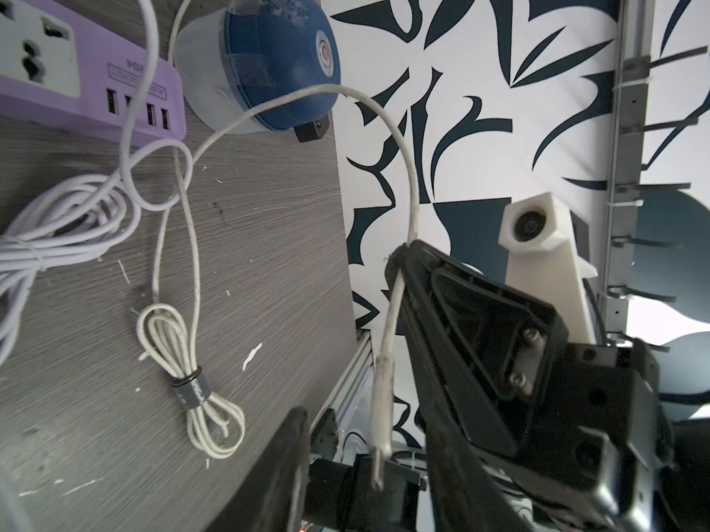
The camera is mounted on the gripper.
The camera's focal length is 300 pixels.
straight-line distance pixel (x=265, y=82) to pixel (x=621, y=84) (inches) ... 19.6
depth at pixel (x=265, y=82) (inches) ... 8.3
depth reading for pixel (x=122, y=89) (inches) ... 6.7
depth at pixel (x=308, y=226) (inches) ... 17.2
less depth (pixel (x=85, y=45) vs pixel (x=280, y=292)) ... pixel (x=85, y=45)
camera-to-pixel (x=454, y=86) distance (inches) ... 19.4
